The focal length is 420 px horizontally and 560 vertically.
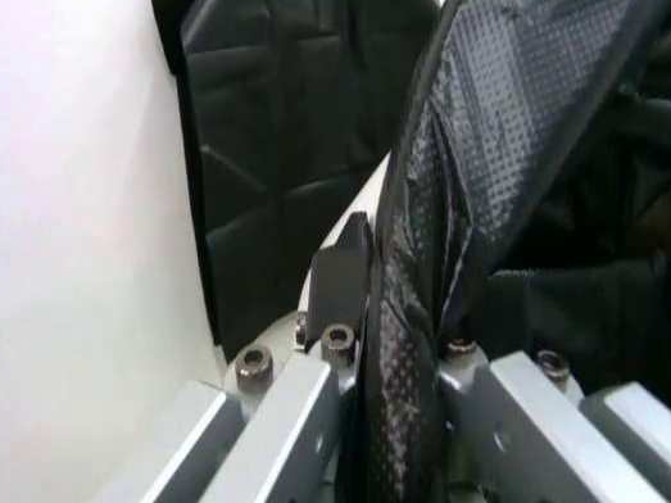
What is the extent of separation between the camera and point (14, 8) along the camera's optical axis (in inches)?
12.05

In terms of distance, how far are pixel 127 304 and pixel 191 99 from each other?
0.17 m

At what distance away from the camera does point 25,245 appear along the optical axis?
0.35 metres

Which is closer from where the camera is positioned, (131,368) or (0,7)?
(0,7)

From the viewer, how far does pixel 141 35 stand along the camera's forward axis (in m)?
0.36

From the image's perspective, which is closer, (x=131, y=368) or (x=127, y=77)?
(x=127, y=77)

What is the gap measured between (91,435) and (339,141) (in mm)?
346

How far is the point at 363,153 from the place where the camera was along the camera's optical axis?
49.3 centimetres

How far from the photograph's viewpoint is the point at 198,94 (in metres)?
0.36

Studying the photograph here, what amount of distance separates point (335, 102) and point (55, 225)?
0.924 ft

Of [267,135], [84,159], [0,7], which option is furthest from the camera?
[267,135]

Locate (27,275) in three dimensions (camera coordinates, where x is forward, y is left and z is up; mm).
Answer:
(355, 264, -15)

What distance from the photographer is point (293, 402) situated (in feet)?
0.25

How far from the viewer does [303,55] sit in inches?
16.57

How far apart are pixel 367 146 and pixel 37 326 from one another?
0.36 metres

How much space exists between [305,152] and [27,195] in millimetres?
252

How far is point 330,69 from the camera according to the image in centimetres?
44.2

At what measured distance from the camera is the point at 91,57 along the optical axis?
1.120 ft

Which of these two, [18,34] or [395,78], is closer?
[18,34]

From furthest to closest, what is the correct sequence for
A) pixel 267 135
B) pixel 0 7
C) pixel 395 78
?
pixel 395 78 → pixel 267 135 → pixel 0 7

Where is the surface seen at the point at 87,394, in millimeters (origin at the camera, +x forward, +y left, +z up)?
(409, 243, -105)

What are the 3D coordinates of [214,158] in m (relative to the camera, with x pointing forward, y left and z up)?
(0.385, 0.111, 0.065)

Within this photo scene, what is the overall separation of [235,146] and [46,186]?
159mm
